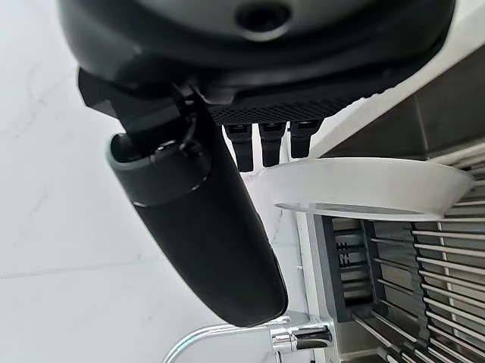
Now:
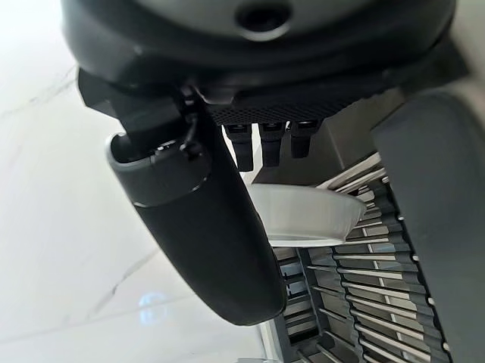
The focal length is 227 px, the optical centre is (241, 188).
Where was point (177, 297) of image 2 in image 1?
hidden
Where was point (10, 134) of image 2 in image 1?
hidden
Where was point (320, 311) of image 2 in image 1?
[378, 281]
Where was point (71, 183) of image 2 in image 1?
hidden
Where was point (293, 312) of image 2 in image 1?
[349, 279]
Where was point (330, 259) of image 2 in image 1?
[408, 234]
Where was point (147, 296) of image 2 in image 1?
hidden
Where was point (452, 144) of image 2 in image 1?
out of view
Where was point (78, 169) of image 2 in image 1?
hidden
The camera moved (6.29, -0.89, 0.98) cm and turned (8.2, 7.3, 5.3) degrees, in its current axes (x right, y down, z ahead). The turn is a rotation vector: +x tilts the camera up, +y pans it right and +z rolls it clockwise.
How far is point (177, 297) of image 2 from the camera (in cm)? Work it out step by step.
In image 1: hidden, so can't triangulate
Depth ≈ 46.5 cm
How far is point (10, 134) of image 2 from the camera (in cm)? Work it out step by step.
In image 1: hidden, so can't triangulate
Depth ≈ 50.7 cm
